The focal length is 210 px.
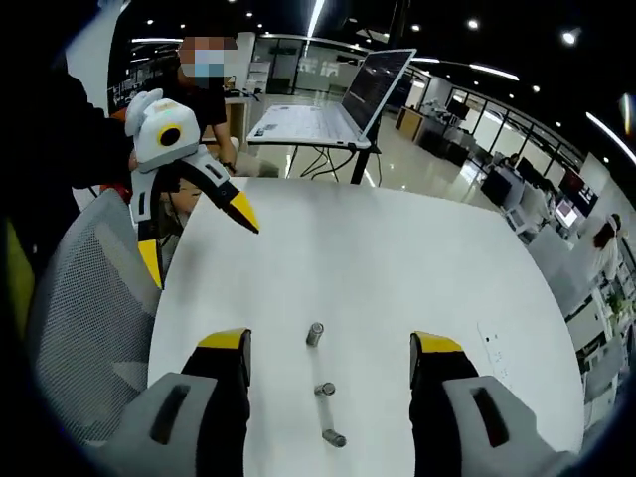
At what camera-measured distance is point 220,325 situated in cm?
25.1

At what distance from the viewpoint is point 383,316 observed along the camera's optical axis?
0.314m

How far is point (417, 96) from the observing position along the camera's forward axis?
4465 millimetres

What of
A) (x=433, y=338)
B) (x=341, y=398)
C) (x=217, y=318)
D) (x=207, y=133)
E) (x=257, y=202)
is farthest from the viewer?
(x=207, y=133)

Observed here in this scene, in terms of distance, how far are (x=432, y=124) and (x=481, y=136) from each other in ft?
5.972

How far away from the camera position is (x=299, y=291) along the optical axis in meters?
0.318

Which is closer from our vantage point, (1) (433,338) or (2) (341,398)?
(1) (433,338)

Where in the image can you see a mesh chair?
(84,318)

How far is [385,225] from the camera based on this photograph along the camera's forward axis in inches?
18.97

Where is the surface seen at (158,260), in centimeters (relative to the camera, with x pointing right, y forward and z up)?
(-16.1, 15.4, -1.7)

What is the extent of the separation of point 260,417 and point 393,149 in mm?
3963

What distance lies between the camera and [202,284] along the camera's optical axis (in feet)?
0.939

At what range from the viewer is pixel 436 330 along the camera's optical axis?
30.8 centimetres

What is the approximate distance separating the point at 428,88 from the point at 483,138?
2039mm

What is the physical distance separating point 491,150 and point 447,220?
557.9cm

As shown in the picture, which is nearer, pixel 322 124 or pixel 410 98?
pixel 322 124

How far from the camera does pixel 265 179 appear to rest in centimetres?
52.2

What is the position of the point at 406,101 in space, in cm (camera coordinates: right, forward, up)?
(224.1, 461.8, 393.5)
